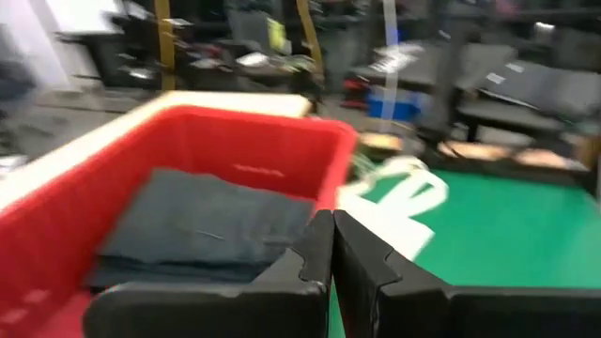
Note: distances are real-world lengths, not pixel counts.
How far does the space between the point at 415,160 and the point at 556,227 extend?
334 mm

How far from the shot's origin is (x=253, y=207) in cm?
55.5

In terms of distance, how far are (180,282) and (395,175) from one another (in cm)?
57.2

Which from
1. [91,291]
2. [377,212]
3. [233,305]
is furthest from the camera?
[377,212]

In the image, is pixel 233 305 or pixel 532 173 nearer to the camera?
pixel 233 305

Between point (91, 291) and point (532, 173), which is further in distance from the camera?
point (532, 173)

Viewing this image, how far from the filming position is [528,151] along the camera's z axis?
0.805m

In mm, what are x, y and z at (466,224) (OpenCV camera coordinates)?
(346, 111, 641)

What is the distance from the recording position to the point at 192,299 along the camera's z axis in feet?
0.115

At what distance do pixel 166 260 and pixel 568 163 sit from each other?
0.935 meters

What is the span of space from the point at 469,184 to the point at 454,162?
0.079 m

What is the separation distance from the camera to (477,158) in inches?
31.88

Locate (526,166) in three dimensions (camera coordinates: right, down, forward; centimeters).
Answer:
(56.8, -1.5, 76.5)

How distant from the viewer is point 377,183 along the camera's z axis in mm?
782

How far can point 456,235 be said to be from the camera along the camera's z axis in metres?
0.621

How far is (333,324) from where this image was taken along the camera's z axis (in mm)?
476

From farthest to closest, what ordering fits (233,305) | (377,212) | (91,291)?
(377,212) > (91,291) > (233,305)

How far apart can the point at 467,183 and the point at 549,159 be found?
23.7cm

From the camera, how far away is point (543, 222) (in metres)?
0.627

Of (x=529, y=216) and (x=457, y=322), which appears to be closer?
(x=457, y=322)

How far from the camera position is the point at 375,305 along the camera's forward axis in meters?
0.066

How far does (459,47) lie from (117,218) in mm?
819

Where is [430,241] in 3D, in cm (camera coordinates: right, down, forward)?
(25.8, 14.0, 61.2)
